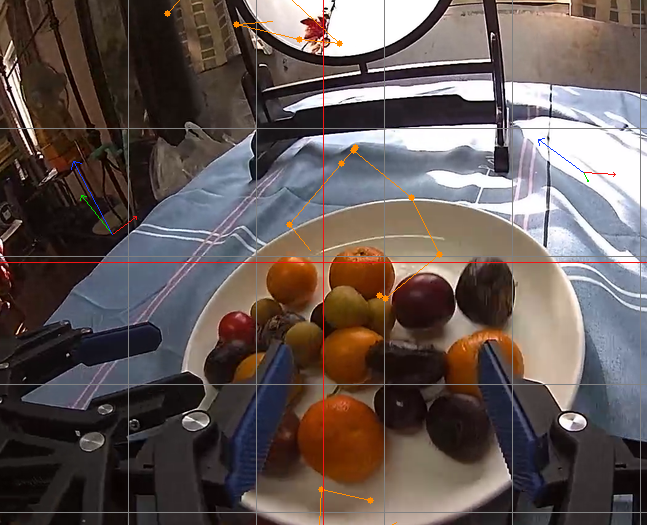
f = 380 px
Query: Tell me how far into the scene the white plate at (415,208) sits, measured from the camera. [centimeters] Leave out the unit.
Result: 30.2
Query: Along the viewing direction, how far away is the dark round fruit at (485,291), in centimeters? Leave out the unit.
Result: 20.9
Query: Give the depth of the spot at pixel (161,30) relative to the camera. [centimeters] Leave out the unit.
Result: 129.9
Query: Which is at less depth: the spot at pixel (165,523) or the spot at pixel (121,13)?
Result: spot at pixel (165,523)
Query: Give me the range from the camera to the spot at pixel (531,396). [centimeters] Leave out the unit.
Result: 8.3
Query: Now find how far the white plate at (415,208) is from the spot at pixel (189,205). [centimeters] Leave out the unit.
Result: 34.1
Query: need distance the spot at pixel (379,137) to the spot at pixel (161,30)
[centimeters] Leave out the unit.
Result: 138.3
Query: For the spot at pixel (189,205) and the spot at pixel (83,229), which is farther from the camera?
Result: spot at pixel (83,229)
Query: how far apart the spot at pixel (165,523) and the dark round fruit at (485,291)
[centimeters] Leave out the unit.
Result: 20.4
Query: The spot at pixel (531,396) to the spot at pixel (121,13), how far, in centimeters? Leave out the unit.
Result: 183.1
